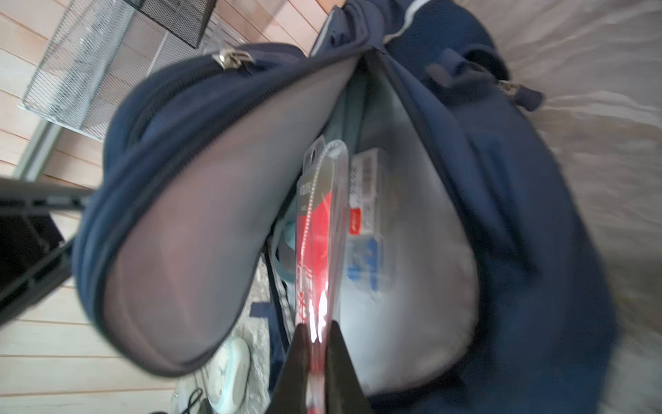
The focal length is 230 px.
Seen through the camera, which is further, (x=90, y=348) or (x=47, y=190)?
(x=90, y=348)

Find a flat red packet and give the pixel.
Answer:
(316, 233)

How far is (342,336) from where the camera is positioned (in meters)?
0.081

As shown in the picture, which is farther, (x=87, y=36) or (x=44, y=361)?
(x=44, y=361)

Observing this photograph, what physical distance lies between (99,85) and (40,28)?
125mm

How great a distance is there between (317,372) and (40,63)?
627 millimetres

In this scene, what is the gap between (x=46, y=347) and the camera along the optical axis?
50.1 cm

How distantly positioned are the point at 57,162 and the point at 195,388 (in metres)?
0.544

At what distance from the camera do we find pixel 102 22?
43.1 centimetres

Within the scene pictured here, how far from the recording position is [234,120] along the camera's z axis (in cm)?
8.8

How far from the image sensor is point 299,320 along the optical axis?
8.7 centimetres

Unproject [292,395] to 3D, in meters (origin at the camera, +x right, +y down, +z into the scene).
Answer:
(-0.006, 0.047, 0.060)

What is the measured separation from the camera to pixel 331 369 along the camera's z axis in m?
0.070

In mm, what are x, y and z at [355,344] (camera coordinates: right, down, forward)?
(30, 98, 171)

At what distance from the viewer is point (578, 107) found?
177 mm

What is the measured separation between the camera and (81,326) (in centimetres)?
53.0

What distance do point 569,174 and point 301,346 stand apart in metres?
0.221

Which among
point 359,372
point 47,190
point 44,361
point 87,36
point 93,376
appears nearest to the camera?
point 47,190
